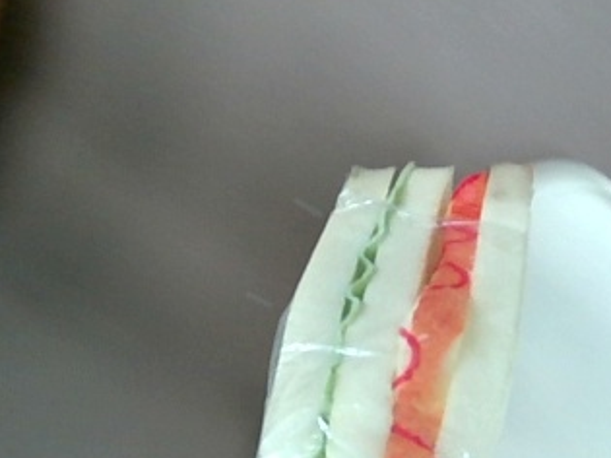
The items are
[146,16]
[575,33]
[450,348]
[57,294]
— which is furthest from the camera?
[57,294]

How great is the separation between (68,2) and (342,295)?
0.663 ft

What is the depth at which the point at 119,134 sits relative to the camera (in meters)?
0.320

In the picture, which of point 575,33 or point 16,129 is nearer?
point 575,33

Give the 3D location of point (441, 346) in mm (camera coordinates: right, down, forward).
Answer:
(27, 23, 144)

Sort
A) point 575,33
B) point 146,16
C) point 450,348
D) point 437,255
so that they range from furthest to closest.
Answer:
point 146,16, point 575,33, point 437,255, point 450,348

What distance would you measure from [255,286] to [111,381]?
3.18 inches

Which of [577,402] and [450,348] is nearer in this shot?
[450,348]

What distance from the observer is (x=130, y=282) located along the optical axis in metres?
0.334

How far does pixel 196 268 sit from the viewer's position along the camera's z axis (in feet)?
1.080

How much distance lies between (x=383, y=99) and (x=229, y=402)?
149 mm

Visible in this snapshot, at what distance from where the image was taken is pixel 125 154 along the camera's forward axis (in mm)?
321

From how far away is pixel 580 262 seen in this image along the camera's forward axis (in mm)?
303

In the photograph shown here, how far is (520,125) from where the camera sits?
29.7 centimetres

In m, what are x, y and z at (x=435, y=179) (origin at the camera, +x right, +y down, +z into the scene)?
(0.032, -0.012, 0.186)

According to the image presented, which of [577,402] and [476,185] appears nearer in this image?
[476,185]

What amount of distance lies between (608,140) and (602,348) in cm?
8.9

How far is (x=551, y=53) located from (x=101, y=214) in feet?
0.630

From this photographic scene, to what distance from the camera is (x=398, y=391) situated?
139mm

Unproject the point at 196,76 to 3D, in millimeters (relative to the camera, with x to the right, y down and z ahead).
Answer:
(-40, -58, 311)

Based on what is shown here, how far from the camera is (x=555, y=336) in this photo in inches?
12.26

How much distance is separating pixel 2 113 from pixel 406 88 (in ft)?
0.519

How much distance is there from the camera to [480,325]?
0.489 feet
